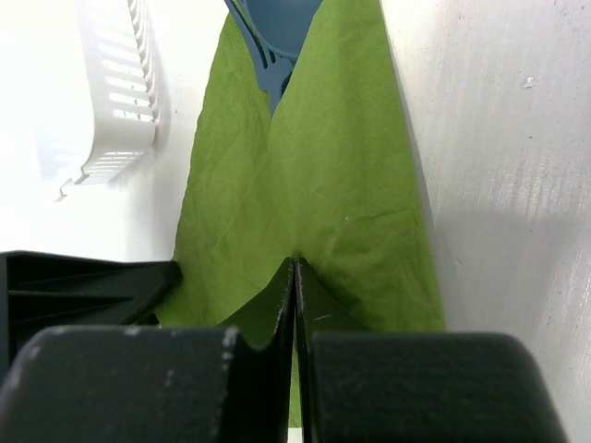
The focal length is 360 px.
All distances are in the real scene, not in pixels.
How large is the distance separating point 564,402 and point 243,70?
0.169 metres

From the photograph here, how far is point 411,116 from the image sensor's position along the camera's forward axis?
12.3cm

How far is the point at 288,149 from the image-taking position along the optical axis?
143 mm

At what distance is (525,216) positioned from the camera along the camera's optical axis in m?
0.104

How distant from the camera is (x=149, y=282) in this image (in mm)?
189

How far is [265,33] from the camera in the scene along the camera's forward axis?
0.460 feet

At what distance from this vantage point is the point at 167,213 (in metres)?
0.220

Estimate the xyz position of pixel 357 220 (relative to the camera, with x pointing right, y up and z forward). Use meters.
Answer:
(0.020, 0.001, 0.126)

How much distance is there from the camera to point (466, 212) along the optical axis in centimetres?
11.4

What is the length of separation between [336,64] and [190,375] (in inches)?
4.67

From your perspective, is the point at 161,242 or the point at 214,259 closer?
the point at 214,259

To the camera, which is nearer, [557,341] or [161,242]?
[557,341]

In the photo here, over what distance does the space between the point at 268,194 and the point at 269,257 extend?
28 millimetres

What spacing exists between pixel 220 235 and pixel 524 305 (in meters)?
0.133

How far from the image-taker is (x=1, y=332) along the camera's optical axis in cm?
13.0

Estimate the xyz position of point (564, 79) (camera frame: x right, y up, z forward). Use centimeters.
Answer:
(7.1, 3.9, 9.6)

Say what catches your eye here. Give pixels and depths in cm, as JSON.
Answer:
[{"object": "blue utensils", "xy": [277, 37], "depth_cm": 13.9}, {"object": "napkin", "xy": [314, 184], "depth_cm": 13.6}, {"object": "tray", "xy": [115, 92], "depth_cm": 20.0}]

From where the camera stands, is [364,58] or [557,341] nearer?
[557,341]
